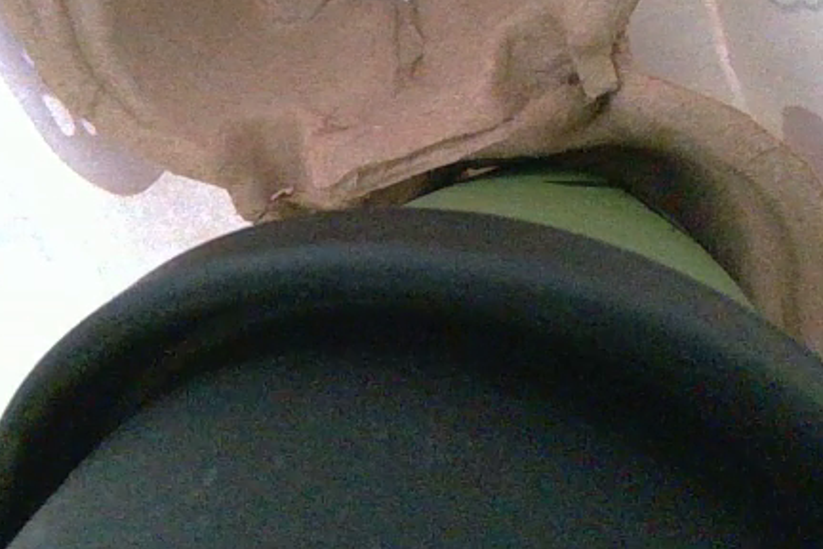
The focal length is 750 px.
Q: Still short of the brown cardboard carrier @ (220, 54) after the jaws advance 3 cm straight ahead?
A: Yes
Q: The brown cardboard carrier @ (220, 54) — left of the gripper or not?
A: Yes
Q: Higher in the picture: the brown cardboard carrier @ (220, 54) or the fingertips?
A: The brown cardboard carrier @ (220, 54)
